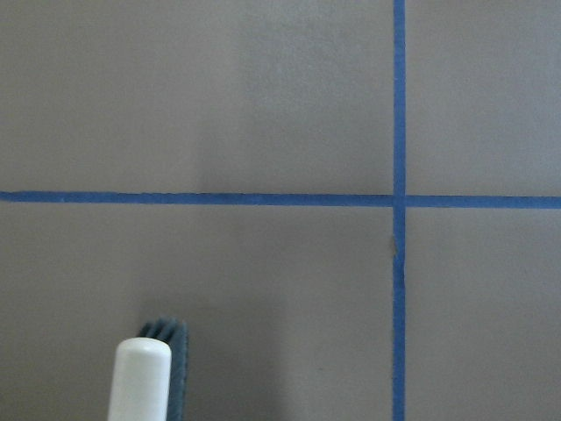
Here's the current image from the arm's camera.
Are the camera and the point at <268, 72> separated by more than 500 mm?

No

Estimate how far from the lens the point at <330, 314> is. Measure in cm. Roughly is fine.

33 cm

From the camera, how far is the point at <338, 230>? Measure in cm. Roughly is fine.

34 cm

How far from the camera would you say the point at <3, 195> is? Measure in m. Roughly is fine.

0.36 m

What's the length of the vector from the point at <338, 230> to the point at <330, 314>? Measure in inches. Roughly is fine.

3 in

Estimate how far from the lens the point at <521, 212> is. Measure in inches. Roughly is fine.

13 in

